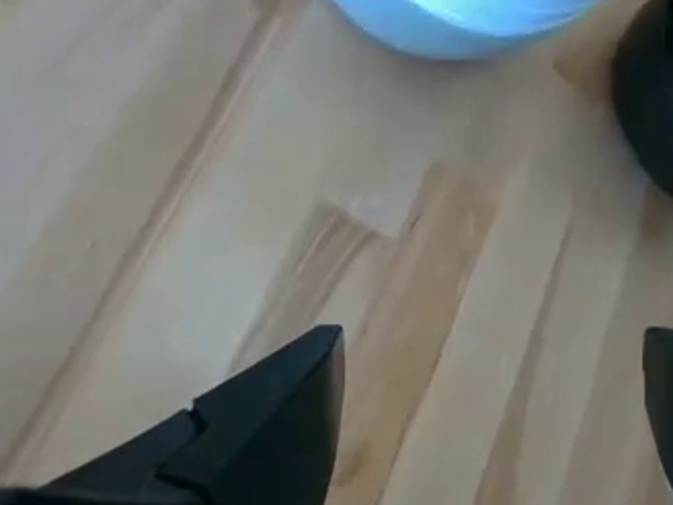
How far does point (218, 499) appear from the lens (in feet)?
0.21

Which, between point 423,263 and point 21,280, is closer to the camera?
point 21,280

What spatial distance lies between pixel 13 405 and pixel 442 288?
0.614ft

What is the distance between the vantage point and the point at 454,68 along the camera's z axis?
0.35m

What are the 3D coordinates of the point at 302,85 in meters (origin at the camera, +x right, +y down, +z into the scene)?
(-0.015, -0.079, 0.319)

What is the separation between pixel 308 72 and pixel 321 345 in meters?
0.24

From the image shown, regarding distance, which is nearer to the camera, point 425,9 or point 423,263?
point 425,9

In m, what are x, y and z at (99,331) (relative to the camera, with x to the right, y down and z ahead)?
(-0.091, 0.031, 0.276)

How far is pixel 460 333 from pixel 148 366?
145 mm

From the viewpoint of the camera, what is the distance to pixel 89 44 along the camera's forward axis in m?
0.29

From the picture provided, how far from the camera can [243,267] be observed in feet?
0.98

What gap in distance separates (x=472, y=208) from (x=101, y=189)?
17.5 cm

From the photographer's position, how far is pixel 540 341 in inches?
13.61

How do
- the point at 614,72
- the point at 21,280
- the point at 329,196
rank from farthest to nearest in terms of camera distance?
the point at 614,72 > the point at 329,196 > the point at 21,280

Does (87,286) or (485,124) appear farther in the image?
(485,124)

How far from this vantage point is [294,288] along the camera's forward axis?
0.30m

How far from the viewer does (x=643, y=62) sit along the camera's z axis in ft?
1.16

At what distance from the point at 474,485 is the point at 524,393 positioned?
0.05m

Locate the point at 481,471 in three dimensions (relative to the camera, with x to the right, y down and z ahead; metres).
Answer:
(0.072, 0.108, 0.324)

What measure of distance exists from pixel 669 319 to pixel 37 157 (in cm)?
34.3

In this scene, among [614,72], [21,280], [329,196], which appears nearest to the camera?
[21,280]

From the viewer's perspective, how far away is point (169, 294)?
28.7 centimetres

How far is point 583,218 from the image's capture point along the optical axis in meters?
0.37
